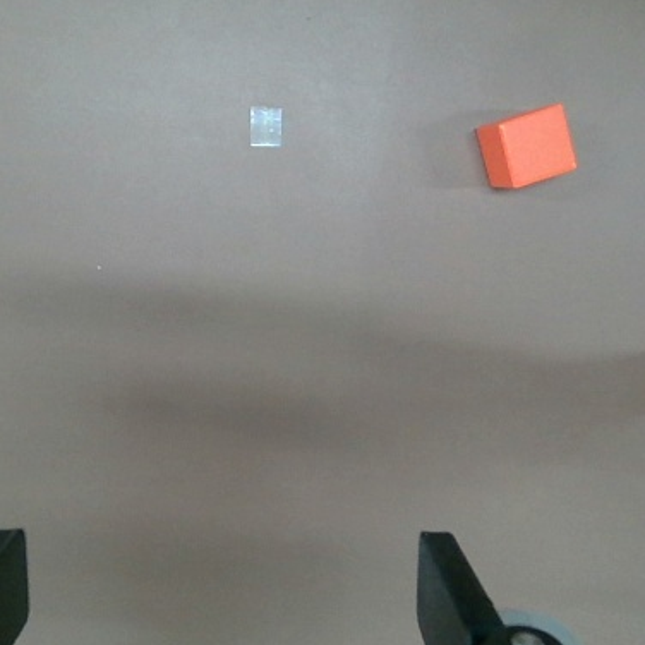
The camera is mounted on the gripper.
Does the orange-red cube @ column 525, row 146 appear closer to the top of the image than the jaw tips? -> Yes.
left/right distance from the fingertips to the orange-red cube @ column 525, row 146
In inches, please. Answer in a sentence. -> To line the gripper up with the orange-red cube @ column 525, row 146, it needs to move 7.7 in to the right.
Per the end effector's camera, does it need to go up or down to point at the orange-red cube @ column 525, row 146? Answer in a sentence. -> In the wrist camera image, pointing straight at the orange-red cube @ column 525, row 146 requires the gripper to move up.
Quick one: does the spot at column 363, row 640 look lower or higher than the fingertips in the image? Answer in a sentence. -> The spot at column 363, row 640 is lower in the image.
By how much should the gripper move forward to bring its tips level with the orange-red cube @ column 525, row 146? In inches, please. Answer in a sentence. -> Measured along the approach axis, the fingertips are short of the orange-red cube @ column 525, row 146 by 12.8 in.
